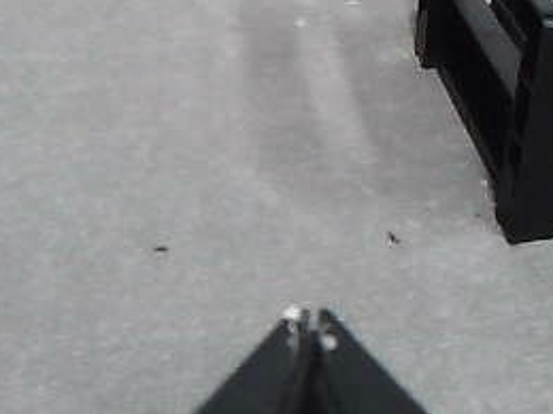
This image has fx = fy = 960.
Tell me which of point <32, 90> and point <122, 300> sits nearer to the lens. point <122, 300>
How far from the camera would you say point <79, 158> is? ~33.5cm
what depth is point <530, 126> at ~27.6cm
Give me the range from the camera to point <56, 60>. ~38.6cm
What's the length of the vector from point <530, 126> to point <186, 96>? ~14.0cm
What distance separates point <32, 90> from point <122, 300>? ~12.2cm
